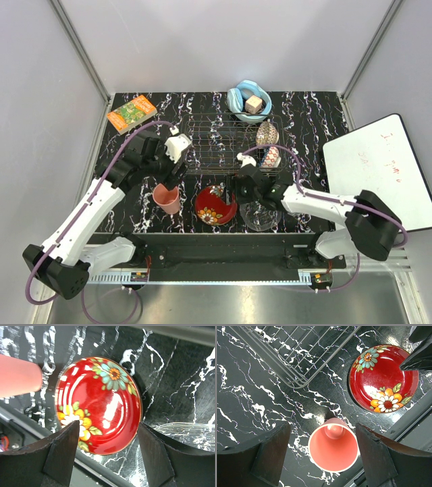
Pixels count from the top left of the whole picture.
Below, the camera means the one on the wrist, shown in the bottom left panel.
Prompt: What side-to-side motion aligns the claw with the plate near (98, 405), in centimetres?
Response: Left 1.6 centimetres.

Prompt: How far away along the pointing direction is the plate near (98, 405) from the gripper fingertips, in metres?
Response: 0.063 metres.

